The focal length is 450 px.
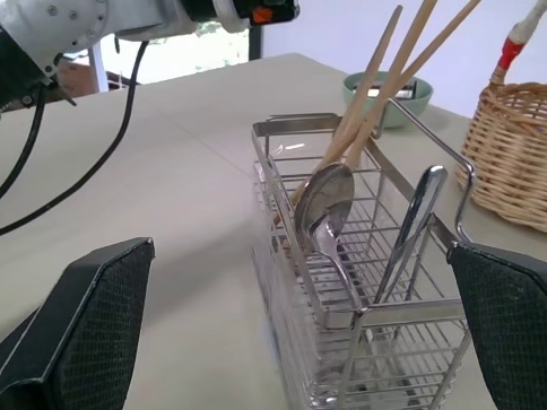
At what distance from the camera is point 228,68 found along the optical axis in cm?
86.9

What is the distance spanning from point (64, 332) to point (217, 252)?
0.37 m

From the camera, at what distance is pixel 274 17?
26.5cm

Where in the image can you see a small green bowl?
[417,104]

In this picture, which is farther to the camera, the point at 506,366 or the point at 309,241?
the point at 309,241

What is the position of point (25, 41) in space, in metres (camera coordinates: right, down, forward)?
(-0.137, -0.091, 0.238)

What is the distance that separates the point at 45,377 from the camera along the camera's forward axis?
0.173 feet

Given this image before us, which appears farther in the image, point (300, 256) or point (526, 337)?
point (300, 256)

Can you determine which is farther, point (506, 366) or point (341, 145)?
point (341, 145)

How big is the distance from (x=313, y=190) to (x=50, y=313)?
18.1 cm

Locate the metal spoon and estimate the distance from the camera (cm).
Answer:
[329, 201], 24.0 cm

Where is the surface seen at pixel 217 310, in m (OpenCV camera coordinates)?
(-0.047, 0.089, 0.369)

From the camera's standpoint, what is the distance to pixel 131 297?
3.31 inches

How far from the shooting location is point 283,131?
1.075 ft

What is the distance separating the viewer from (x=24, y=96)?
25.6 centimetres

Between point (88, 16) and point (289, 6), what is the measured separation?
11.4 cm

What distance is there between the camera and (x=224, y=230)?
1.504 feet

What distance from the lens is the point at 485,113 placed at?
0.51 m

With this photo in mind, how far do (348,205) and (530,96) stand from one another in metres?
0.45
